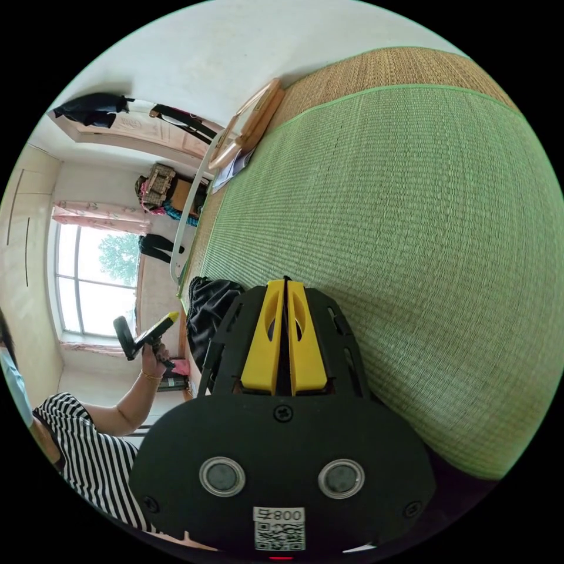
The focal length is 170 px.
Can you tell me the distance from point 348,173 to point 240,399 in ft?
0.836

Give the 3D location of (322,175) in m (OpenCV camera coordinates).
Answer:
(0.057, -0.171, 0.217)

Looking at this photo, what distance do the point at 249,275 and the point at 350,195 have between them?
0.773 feet

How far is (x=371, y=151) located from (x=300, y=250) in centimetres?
17.5

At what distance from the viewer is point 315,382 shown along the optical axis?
60 millimetres

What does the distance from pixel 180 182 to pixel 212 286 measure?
2188 mm

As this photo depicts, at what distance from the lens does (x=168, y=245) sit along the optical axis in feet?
7.712

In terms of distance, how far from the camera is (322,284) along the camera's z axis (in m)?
0.205

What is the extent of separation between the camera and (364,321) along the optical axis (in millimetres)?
160

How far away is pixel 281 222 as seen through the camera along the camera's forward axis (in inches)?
11.03

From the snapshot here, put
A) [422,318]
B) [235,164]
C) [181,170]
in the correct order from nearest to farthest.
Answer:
[422,318] < [235,164] < [181,170]

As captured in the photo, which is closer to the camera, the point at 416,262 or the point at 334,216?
the point at 416,262

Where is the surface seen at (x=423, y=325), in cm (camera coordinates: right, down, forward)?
(12.4, 3.5, 11.6)

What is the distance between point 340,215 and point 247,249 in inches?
8.88

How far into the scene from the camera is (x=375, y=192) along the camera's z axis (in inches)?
6.22

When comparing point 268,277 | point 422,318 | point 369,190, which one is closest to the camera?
point 422,318

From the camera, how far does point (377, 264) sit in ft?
0.511

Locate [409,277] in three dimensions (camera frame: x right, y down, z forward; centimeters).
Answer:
(11.7, -0.9, 13.0)

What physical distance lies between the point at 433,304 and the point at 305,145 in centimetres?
33.1

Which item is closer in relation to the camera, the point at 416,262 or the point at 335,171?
the point at 416,262

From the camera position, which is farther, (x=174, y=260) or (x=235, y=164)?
(x=174, y=260)

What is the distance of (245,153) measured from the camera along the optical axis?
1.366 feet

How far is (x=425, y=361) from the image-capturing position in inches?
4.26
